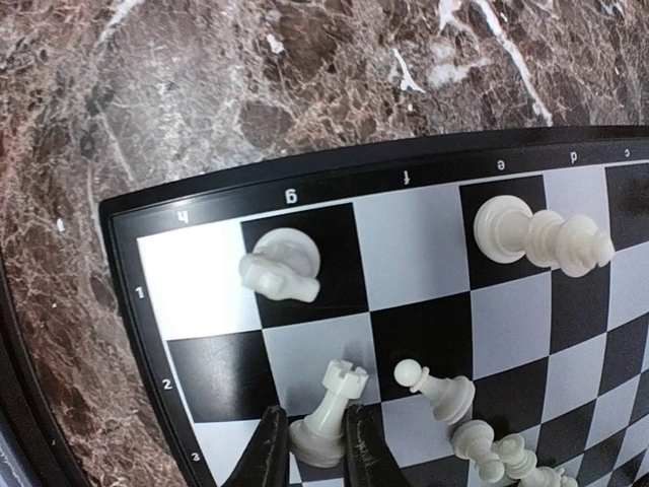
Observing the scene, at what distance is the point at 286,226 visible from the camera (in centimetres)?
9.5

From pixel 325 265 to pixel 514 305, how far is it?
63mm

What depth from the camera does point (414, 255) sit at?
96mm

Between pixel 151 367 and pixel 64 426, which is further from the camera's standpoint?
pixel 64 426

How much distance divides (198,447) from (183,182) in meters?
0.090

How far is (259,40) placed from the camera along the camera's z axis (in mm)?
104

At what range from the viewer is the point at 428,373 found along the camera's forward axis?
100 millimetres

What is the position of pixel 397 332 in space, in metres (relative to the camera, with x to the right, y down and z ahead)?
(0.024, 0.026, 0.098)

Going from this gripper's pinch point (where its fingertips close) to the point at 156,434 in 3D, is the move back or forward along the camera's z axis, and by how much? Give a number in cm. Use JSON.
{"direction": "forward", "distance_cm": 2.8}

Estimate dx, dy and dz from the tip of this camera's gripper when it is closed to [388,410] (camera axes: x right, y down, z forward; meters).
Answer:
(0.023, 0.001, 0.008)

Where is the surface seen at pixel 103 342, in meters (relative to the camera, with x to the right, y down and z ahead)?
(-0.083, 0.038, 0.116)

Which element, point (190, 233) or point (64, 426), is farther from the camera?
point (64, 426)

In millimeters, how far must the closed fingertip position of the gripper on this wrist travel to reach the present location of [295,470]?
31

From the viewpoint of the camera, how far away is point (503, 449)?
98mm

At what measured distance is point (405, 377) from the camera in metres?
0.094

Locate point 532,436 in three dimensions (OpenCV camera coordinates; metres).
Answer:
(0.086, 0.076, 0.105)

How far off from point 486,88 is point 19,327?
21.7 centimetres

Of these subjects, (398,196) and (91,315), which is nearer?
(398,196)

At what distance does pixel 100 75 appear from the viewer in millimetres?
104

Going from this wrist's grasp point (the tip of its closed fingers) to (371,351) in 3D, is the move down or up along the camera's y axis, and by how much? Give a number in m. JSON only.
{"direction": "up", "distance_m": 0.020}

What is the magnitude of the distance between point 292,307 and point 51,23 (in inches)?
6.19

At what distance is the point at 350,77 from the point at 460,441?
0.420 ft

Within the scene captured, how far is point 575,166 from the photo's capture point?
3.64 inches

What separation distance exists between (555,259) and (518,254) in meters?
0.024

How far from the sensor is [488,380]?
101 mm
